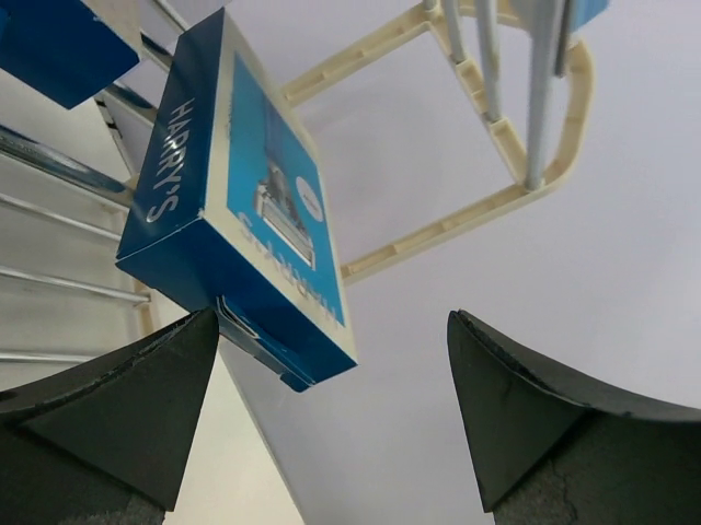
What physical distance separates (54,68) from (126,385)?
101mm

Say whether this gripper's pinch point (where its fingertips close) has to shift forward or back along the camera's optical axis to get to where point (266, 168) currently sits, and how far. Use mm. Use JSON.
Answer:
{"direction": "forward", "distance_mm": 40}

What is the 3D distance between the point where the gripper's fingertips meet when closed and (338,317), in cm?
4.5

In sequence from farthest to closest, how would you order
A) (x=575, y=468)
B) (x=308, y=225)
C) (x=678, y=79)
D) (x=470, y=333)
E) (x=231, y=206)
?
(x=678, y=79) → (x=308, y=225) → (x=231, y=206) → (x=470, y=333) → (x=575, y=468)

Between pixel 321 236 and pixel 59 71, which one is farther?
pixel 321 236

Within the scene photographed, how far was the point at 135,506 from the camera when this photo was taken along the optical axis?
0.092 meters

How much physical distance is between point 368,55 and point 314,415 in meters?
0.415

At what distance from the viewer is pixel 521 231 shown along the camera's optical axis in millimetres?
468

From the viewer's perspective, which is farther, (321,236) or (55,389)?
(321,236)

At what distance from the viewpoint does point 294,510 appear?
1.612ft

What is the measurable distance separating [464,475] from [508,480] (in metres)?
0.487

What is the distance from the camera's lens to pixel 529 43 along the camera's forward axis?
43.8 centimetres

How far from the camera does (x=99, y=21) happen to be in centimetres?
12.2

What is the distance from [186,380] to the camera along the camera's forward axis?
12.0 centimetres

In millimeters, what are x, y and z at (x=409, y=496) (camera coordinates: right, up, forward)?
(77, -288, 538)

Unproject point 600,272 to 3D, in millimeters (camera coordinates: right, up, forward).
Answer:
(272, -6, 460)

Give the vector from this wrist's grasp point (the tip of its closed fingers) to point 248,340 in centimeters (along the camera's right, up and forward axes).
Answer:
(-3.2, -1.0, 0.8)

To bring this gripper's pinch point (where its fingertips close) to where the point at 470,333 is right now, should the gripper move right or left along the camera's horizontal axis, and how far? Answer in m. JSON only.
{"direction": "right", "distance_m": 0.040}

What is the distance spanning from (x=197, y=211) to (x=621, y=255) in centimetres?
46.9

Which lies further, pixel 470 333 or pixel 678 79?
pixel 678 79

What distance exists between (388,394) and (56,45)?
1.563 ft

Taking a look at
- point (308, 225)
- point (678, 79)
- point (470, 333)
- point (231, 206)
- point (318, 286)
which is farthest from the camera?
point (678, 79)

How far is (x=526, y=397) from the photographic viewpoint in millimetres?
84

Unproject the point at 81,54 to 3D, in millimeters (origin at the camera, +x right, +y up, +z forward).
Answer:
(-79, 63, 126)

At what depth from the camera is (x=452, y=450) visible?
0.519 metres

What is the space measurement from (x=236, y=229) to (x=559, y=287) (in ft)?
1.397

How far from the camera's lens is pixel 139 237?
0.430ft
